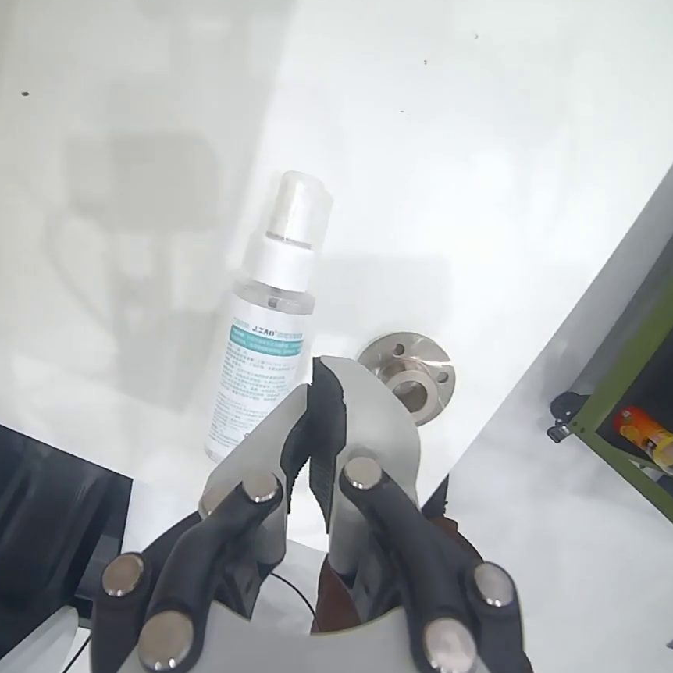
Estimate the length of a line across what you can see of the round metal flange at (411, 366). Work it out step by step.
Actual size ≈ 5.2 cm
Endpoints: (383, 336), (447, 405)
Size in the image = sqrt((447 - 383)^2 + (405 - 336)^2) = 94 px
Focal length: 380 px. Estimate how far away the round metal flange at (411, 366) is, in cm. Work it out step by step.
Depth = focal length * actual size / size in the image = 380 * 5.2 / 94 = 21.0 cm
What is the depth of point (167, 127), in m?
0.170
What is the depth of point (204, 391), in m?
0.225
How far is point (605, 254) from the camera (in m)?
0.180
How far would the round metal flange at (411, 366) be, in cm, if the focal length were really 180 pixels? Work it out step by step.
Depth = focal length * actual size / size in the image = 180 * 5.2 / 94 = 10.0 cm
